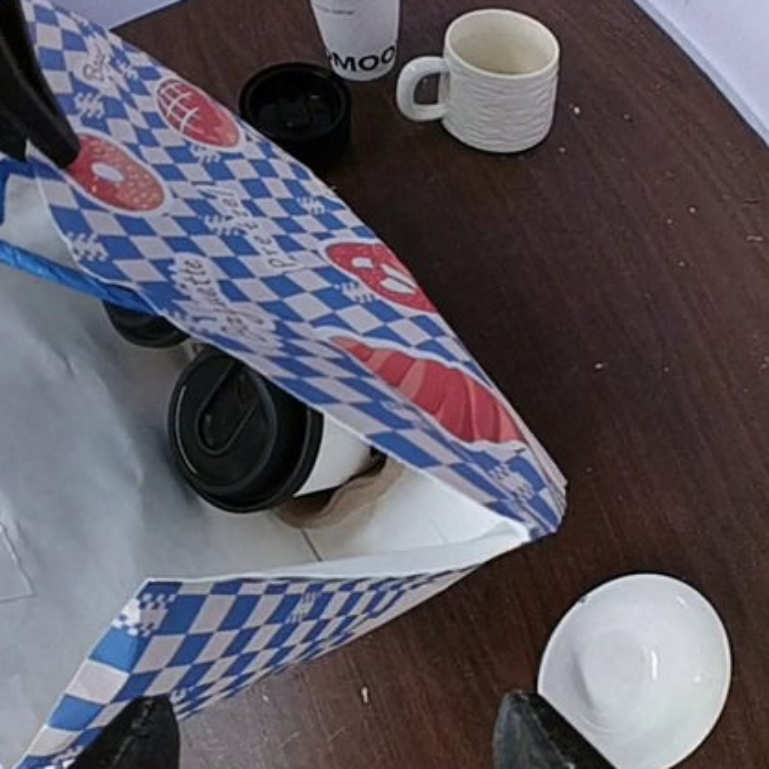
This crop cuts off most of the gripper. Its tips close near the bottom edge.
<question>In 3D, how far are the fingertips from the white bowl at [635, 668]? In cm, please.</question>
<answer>approx 32.6 centimetres</answer>
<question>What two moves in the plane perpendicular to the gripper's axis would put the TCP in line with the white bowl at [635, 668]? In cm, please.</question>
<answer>right by 19.1 centimetres, then down by 19.9 centimetres</answer>
